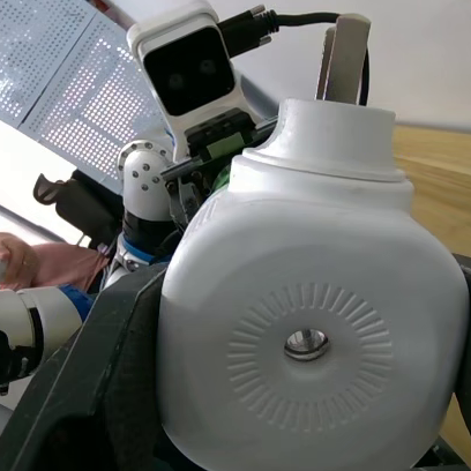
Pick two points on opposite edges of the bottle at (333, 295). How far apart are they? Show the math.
Physical size ≈ 5.4 cm
Edges: (165, 277), (468, 311)
Apparent size = sqrt((468 - 165)^2 + (311 - 277)^2) = 305 px
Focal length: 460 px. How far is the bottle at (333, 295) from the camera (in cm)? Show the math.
Distance from the camera = focal length * physical size / apparent size = 460 * 5.4 / 305 = 8.1 cm
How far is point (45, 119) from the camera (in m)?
1.292
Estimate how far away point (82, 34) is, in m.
1.252
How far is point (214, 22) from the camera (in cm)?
22.8
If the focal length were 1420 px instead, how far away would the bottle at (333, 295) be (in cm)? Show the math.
Distance from the camera = focal length * physical size / apparent size = 1420 * 5.4 / 305 = 25.1 cm
